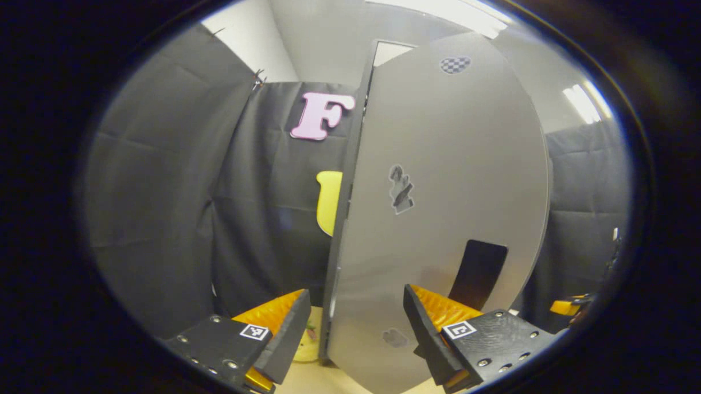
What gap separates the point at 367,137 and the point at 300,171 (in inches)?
23.55

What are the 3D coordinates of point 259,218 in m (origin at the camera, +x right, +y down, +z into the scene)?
(-0.433, 0.113, 0.792)

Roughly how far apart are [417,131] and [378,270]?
20.7 cm

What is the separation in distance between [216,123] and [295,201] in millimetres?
617

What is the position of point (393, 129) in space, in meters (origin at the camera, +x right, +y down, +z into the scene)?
(0.060, -0.107, 0.236)

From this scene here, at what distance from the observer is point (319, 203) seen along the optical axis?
805 millimetres

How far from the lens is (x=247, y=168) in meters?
0.790

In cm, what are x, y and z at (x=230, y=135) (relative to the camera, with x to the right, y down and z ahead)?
(-64.1, -37.4, 77.0)

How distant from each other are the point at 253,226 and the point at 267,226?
0.074 m

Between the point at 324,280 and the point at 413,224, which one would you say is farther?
the point at 324,280

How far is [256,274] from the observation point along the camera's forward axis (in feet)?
2.526

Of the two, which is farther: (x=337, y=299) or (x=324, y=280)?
(x=324, y=280)

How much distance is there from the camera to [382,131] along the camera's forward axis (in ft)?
0.841

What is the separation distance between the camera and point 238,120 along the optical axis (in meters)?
0.802

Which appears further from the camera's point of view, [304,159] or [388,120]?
[304,159]

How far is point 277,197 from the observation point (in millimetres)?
807

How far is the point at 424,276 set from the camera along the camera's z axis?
0.160 m

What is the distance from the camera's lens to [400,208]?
20.8cm

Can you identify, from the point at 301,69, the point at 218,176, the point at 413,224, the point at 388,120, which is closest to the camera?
the point at 413,224

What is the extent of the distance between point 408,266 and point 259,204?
792 mm

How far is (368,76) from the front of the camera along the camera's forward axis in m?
0.305

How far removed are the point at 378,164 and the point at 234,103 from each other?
978 millimetres

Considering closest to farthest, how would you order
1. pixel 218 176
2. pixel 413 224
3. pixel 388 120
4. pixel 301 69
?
pixel 413 224
pixel 388 120
pixel 218 176
pixel 301 69
